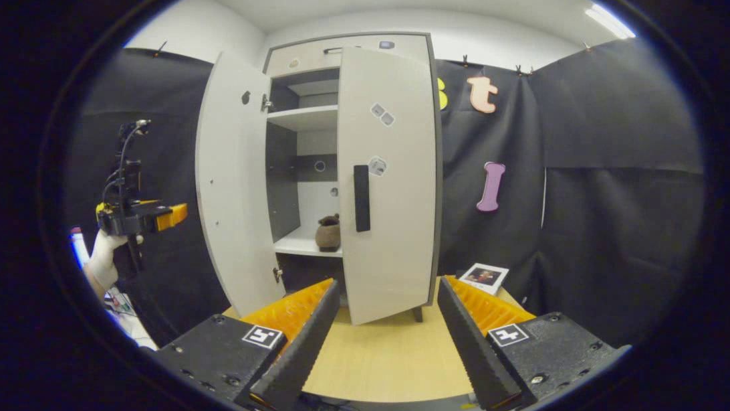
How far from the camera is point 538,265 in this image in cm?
94.2

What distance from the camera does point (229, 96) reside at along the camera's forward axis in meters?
0.34

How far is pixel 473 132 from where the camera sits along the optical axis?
0.99 metres

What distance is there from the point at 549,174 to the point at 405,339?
116.6 centimetres

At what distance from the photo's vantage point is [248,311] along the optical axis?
41.4cm

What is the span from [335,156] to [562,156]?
3.763 feet

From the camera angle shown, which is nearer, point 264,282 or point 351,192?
point 351,192

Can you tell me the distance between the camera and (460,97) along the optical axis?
97.7 cm

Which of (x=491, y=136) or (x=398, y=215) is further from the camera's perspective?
(x=491, y=136)

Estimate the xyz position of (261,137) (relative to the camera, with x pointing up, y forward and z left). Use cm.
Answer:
(21.3, 52.8, 29.8)

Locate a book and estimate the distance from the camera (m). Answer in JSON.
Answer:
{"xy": [482, 276], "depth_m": 0.749}

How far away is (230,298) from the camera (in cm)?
36.4

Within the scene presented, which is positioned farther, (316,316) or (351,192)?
(351,192)

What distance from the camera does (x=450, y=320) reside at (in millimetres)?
103

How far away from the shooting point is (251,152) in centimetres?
48.6

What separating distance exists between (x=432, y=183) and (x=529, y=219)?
0.91 metres

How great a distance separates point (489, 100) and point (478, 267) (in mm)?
1035

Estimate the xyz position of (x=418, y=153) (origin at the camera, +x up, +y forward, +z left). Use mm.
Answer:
(142, 490, -129)
